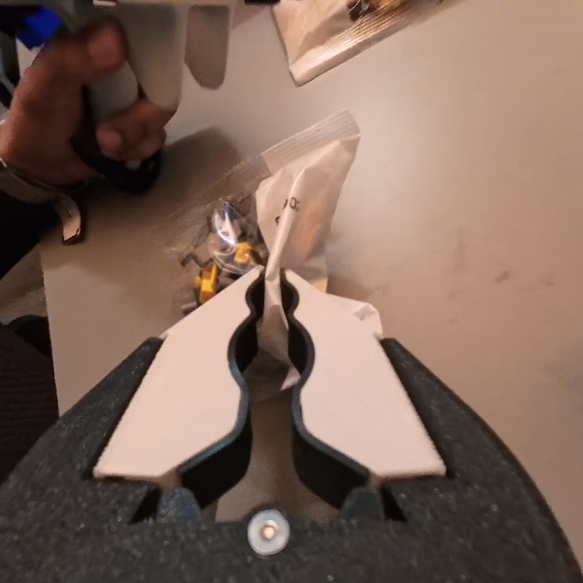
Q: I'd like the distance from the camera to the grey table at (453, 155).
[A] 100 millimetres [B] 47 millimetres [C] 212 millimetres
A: [C]
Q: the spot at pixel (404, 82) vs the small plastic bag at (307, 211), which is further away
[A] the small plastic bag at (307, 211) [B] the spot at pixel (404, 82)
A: [B]
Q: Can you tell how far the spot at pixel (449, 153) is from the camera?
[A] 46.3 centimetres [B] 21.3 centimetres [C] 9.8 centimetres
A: [B]
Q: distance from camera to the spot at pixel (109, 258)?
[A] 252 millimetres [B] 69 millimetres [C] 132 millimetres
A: [A]
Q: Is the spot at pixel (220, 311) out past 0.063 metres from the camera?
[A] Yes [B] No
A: [A]
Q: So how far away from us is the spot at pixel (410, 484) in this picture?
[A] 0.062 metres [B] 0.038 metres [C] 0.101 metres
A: [A]
